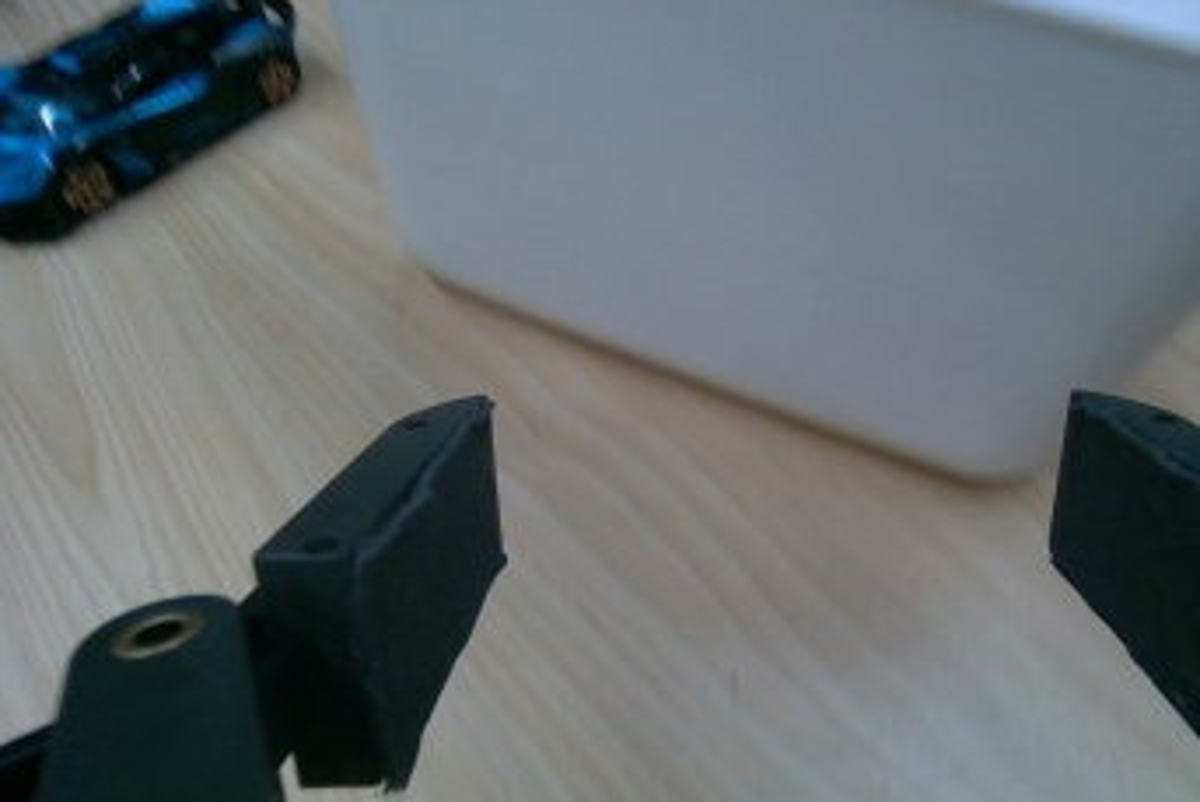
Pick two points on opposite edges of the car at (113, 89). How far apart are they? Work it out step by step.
Real span ≈ 6.0 cm
Endpoints: (83, 34), (160, 176)
Apparent span = sqrt((160 - 83)^2 + (176 - 34)^2) = 162 px
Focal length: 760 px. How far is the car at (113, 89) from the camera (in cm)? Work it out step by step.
Depth = focal length * real span / apparent span = 760 * 6.0 / 162 = 28.1 cm
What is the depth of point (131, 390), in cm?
23.1
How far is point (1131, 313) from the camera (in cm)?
18.4
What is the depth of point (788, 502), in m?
0.24
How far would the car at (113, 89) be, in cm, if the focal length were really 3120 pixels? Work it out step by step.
Depth = focal length * real span / apparent span = 3120 * 6.0 / 162 = 115.6 cm
